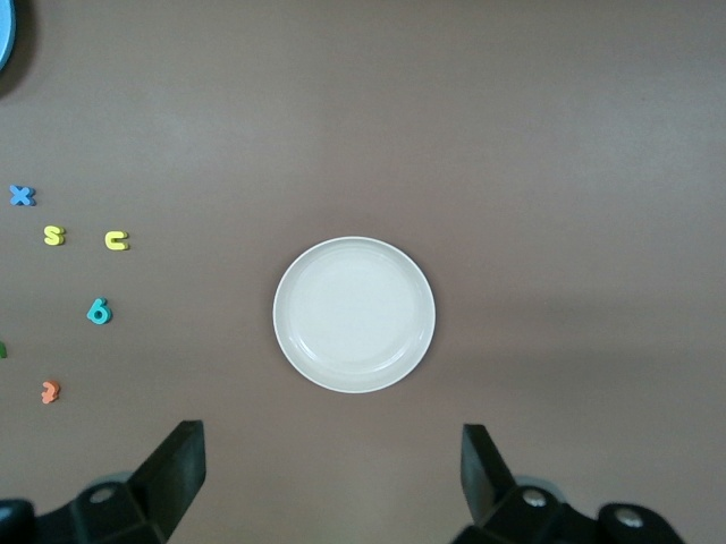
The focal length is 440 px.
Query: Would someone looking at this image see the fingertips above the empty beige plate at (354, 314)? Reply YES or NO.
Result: NO
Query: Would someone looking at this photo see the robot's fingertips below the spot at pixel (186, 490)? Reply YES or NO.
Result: NO
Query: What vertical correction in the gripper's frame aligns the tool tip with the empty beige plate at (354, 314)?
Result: down by 1.5 in
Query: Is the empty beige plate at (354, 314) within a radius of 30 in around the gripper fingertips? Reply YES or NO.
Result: YES
